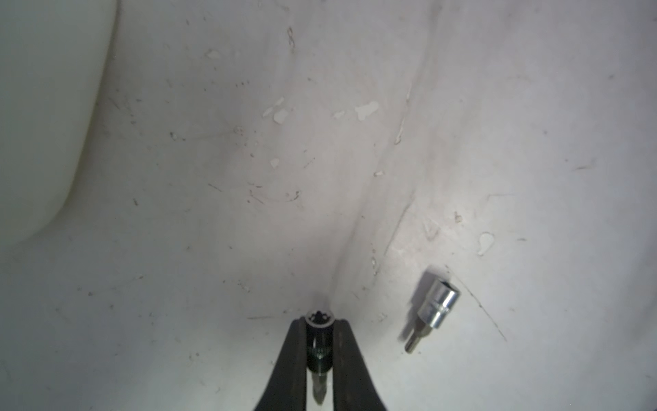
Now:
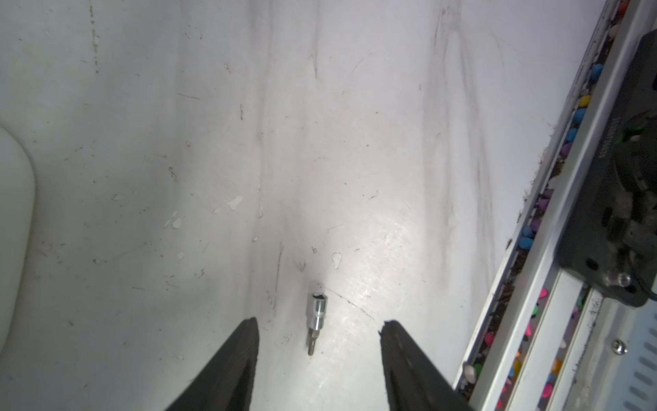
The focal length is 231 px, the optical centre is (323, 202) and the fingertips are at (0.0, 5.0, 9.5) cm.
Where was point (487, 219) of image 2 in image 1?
out of view
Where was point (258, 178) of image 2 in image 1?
[411, 83]
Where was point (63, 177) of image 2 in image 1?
[152, 7]
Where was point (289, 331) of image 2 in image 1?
[385, 310]
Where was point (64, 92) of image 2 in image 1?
out of view
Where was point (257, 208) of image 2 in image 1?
[395, 128]
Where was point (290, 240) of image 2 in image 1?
[428, 191]
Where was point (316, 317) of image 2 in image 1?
[436, 311]
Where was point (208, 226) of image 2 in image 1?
[320, 133]
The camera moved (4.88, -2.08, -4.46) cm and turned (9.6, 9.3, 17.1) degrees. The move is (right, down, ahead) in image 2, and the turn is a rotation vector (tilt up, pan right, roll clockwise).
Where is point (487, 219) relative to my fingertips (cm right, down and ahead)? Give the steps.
Match in image 1: out of view, so can't triangulate
Estimated depth ~ 16.7 cm
Right of the camera = (x - centre x) * depth / focal length = (487 - 323) * 16.7 / 231 = 11.9 cm
Down from the camera = (y - centre y) * depth / focal length = (219 - 202) * 16.7 / 231 = 1.2 cm
From the fingertips = (right, down, depth) - fingertips = (11.9, 1.2, 16.7) - (0.0, 5.0, 9.5) = (11.9, -3.8, 7.2) cm
Between the fingers? no
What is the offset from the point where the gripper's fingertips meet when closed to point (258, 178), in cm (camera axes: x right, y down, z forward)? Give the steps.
Match in image 1: (411, 83)
Lens distortion: small
With the camera's turn undone = (411, 83) rotated by (-9.6, -9.3, -17.1) degrees = (337, 118)
Parallax in x = 337 - 258 = 79 px
Pixels from centre = 337 - 323 = 14 px
Depth = (focal length * move right - pixels from centre * move ahead) / parallax = (231 * 4.88 - 14 * (-4.46)) / 79 = (1127.28 - (-62.44)) / 79 = 1189.72 / 79 = 15.1 cm
Right of the camera = (x - centre x) * depth / focal length = (258 - 323) * 15.1 / 231 = -4.2 cm
Down from the camera = (y - centre y) * depth / focal length = (178 - 202) * 15.1 / 231 = -1.6 cm
From the fingertips = (right, down, depth) - fingertips = (-4.2, -1.6, 15.1) - (0.0, 5.0, 9.5) = (-4.2, -6.6, 5.6) cm
Between the fingers? no
